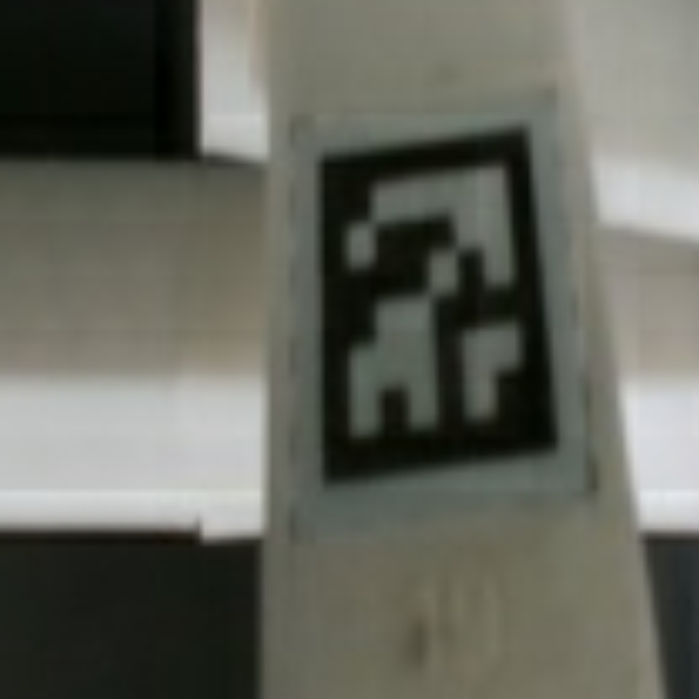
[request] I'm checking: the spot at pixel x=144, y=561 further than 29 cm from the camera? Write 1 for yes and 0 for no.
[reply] 0
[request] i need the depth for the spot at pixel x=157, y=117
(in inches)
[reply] ~7.1 in.
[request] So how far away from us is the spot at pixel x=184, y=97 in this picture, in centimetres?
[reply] ~17.8 cm.
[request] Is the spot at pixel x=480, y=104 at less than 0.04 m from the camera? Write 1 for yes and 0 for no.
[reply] 0
